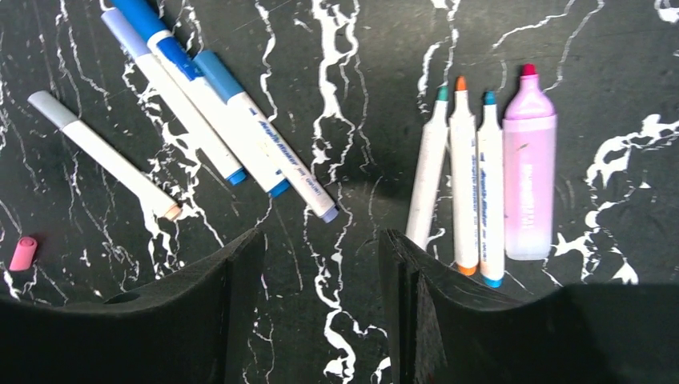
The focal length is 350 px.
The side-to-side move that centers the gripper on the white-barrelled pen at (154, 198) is 118mm to the left.
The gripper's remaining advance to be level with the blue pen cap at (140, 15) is 117mm.
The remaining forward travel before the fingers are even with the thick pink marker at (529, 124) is 49mm.
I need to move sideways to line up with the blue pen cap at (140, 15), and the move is 100mm to the left.
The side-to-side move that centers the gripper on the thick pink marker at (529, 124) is 101mm to the right.
